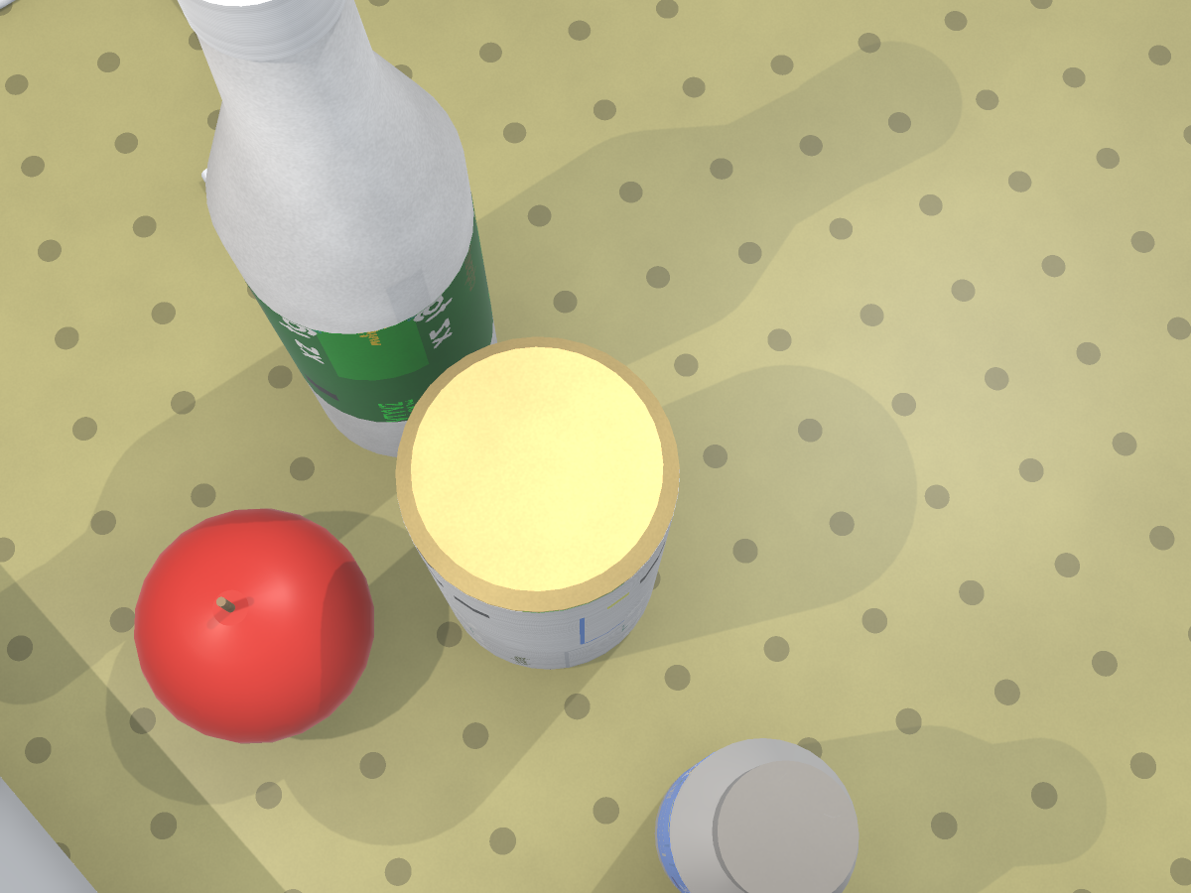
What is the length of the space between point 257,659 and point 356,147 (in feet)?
0.500

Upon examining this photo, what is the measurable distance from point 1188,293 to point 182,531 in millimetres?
336

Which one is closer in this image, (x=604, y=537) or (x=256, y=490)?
(x=604, y=537)

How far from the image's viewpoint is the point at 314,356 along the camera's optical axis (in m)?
0.364

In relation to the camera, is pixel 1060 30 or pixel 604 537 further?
pixel 1060 30

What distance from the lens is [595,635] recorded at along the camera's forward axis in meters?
0.379

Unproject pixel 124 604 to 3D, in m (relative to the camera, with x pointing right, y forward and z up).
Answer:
(-0.146, 0.438, -0.049)

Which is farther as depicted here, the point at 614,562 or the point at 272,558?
the point at 272,558

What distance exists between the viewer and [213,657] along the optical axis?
0.375 meters

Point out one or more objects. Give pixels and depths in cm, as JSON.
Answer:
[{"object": "bottle", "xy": [758, 823], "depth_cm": 30.1}]

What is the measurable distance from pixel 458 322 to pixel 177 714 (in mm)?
134

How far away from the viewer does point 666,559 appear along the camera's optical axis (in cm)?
44.3

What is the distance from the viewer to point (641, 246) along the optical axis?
0.471 meters

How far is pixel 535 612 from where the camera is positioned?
1.053 feet

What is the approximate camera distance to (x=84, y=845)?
0.419 meters

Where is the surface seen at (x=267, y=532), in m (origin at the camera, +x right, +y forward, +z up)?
(-0.090, 0.389, -0.024)

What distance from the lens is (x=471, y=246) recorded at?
1.148 feet

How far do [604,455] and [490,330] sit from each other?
101mm
